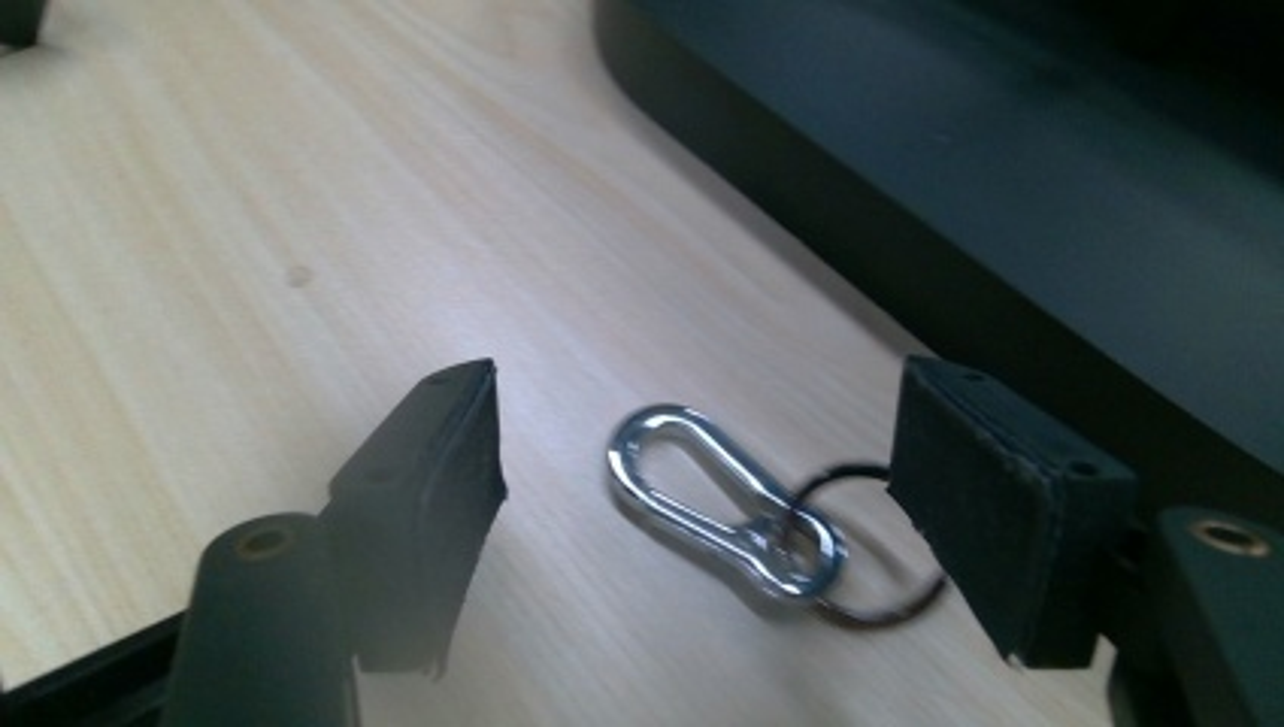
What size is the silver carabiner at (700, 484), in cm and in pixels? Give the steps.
Physical size ~ 5.0 cm
Opposite edges: (617, 429), (837, 575)
Apparent size = sqrt((837 - 617)**2 + (575 - 429)**2) = 264 px
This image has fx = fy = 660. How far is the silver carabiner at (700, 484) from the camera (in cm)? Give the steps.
Distance from the camera = focal length * physical size / apparent size = 660 * 5.0 / 264 = 12.5 cm
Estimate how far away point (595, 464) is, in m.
0.132
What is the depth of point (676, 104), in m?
0.171
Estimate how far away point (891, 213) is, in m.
0.135
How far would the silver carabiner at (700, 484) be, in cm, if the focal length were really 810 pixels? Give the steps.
Distance from the camera = focal length * physical size / apparent size = 810 * 5.0 / 264 = 15.3 cm
